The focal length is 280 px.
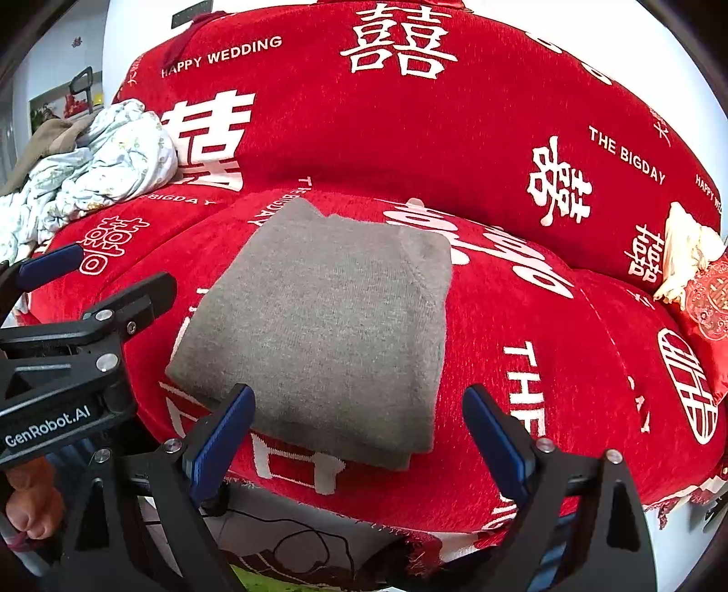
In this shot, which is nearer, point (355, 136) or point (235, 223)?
point (235, 223)

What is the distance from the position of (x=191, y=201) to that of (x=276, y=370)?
0.54 metres

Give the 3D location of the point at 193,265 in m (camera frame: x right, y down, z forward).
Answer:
(-0.206, -0.057, 0.306)

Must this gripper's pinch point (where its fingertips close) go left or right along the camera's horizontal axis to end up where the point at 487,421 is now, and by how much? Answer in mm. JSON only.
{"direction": "right", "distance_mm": 46}

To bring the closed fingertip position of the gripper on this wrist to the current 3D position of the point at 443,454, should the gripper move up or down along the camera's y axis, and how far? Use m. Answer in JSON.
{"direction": "down", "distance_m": 0.076}

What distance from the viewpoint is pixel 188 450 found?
6.6 centimetres

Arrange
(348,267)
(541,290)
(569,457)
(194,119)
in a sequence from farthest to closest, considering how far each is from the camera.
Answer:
(194,119)
(541,290)
(348,267)
(569,457)

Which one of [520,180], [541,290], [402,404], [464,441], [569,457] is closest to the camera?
[569,457]

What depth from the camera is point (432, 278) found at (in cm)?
22.2

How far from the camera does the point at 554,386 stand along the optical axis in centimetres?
22.3

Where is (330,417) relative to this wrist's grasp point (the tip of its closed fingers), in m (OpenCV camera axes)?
(-0.018, 0.032, 0.041)

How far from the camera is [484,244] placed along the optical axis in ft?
1.45

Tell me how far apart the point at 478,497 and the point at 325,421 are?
0.15 meters

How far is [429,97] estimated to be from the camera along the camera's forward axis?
430 mm

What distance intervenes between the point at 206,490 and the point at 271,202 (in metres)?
0.51

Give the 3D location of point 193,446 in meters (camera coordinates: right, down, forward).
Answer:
(-0.051, 0.042, 0.069)

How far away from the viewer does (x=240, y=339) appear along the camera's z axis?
17.8 cm

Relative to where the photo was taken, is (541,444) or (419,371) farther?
(419,371)

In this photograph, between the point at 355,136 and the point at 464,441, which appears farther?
the point at 355,136

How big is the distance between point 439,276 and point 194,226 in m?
0.43

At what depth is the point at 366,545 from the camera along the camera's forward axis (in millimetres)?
432

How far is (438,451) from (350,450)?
71mm

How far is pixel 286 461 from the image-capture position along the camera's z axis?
0.696 feet

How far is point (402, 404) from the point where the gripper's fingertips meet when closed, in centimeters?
5.4

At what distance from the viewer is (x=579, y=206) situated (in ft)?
1.46

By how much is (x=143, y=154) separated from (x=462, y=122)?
2.496 feet

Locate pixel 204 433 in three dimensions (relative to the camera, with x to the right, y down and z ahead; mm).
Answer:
(-50, 40, 75)
